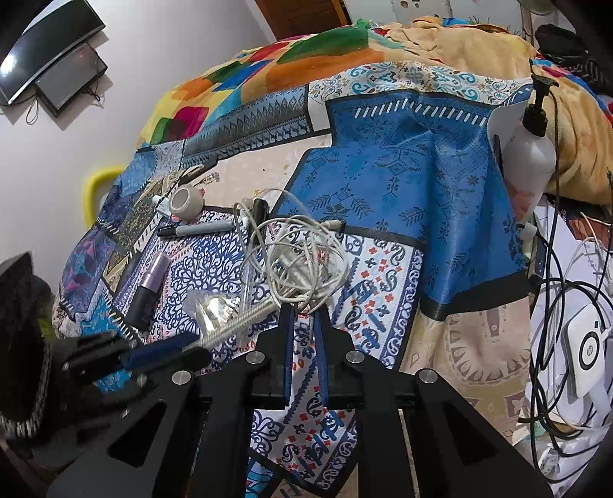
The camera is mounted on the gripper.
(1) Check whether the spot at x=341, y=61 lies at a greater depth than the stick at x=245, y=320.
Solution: Yep.
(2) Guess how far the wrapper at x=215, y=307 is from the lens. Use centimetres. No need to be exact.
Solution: 18 centimetres.
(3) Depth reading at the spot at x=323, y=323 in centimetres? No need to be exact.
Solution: 10 centimetres.
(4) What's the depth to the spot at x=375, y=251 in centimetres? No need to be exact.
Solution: 16 centimetres.
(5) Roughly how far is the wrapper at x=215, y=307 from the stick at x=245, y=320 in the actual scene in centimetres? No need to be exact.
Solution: 4 centimetres.
